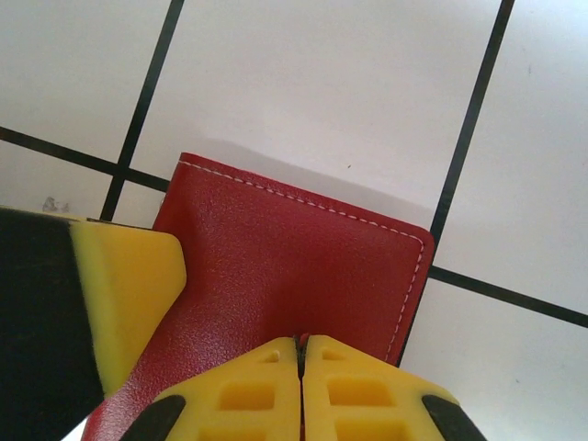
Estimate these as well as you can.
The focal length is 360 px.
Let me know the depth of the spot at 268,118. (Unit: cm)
That's 11.4 cm.
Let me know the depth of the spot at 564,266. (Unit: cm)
That's 11.4 cm.
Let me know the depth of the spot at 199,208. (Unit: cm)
That's 10.5 cm.
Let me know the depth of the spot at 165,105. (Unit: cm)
That's 11.4 cm.
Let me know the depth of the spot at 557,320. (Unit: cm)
That's 11.4 cm.
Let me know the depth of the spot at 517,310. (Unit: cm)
That's 11.4 cm.
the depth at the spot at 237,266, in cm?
Close to 10.4 cm.
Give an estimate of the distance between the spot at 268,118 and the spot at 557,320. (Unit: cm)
Looks like 11.1 cm.
